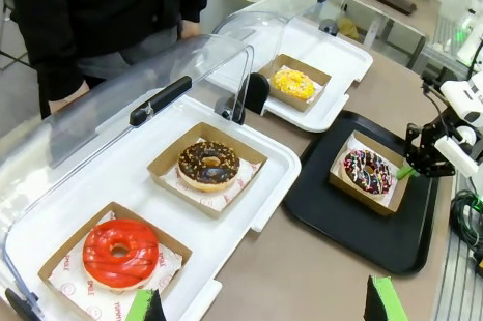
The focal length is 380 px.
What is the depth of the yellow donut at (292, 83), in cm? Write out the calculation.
Physical span ~ 9.0 cm
Edge pixels: (274, 76), (314, 90)
Span in the image = sqrt((314 - 274)**2 + (90 - 76)**2) = 42 px
Depth = focal length * physical span / span in the image = 380 * 9.0 / 42 = 81.4 cm
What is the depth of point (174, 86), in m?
0.383
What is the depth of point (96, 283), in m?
0.426
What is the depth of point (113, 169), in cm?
55.3
